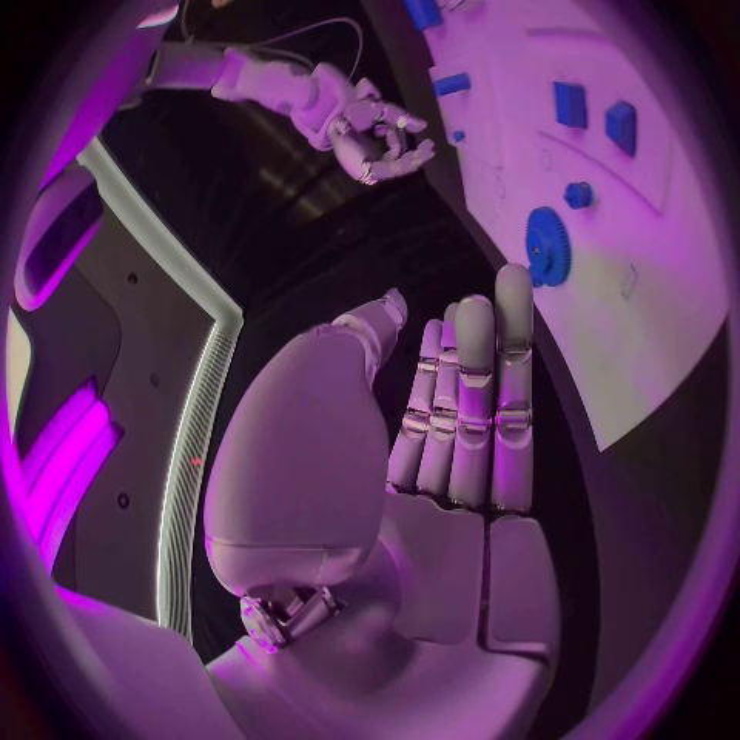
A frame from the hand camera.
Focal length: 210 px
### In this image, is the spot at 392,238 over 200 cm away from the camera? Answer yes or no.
no

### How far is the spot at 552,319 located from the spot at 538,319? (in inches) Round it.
2 in

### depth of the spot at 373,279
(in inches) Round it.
38 in

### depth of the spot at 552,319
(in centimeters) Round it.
18 cm

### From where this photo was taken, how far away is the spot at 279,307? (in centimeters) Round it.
130 cm

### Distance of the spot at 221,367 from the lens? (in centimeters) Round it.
134 cm

